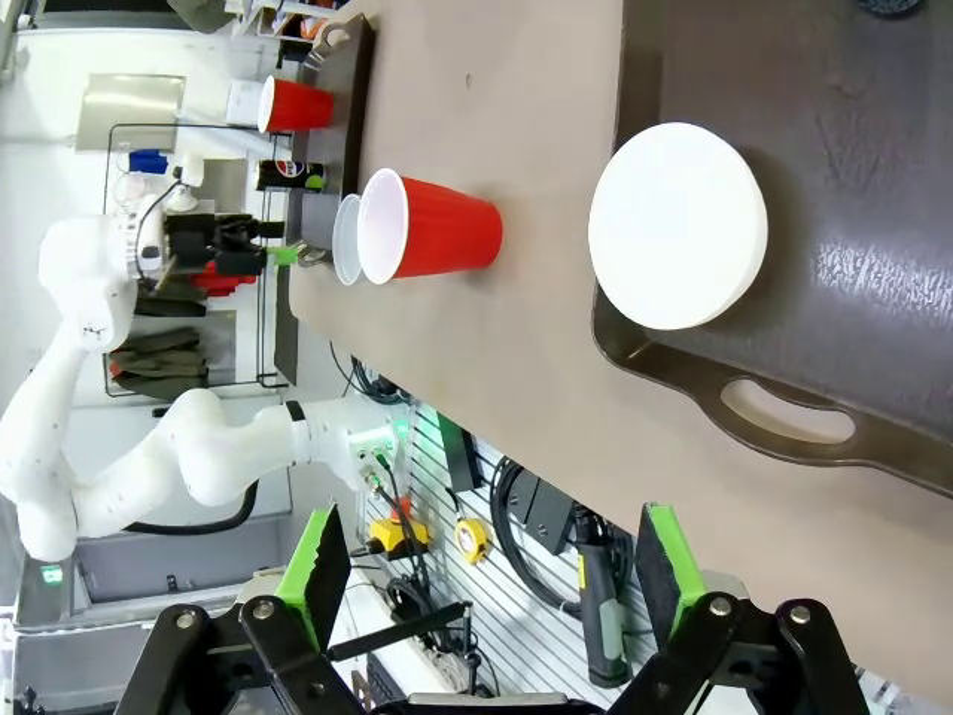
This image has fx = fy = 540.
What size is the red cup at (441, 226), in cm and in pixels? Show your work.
Real size ~ 13.2 cm
Endpoints: (358, 226), (501, 226)
Apparent size = 501 - 358 = 143 px
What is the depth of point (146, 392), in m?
3.713
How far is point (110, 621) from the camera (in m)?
3.323
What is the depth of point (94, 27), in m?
2.552
